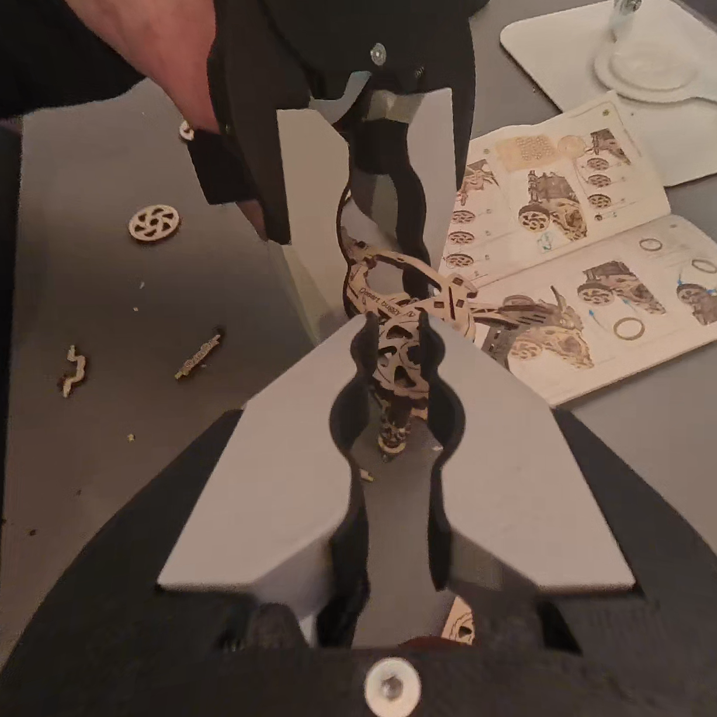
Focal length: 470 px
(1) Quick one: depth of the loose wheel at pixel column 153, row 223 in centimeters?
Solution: approximately 32.6 centimetres
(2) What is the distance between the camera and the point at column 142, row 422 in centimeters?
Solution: approximately 25.1 centimetres
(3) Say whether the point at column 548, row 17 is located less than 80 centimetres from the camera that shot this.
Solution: yep
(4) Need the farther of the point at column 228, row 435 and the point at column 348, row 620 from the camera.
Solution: the point at column 348, row 620
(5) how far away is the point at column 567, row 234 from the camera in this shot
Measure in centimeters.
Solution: approximately 27.4 centimetres
